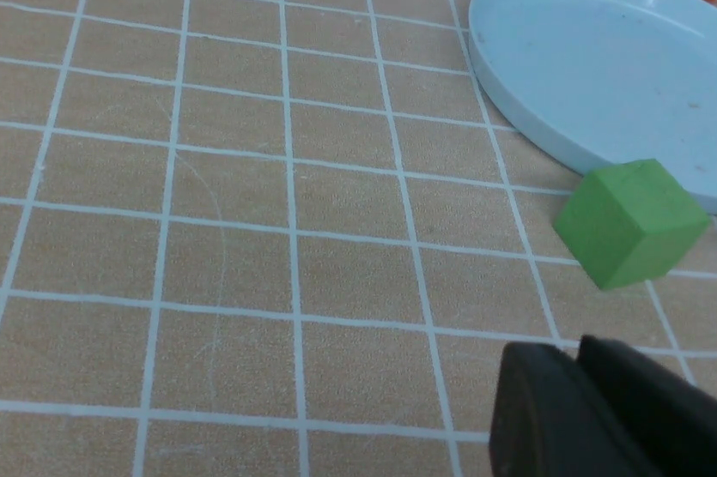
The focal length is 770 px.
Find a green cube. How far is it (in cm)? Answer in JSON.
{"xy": [631, 222], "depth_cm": 27.9}
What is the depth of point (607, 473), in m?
0.086
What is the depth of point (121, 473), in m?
0.216
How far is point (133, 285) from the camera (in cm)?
25.8
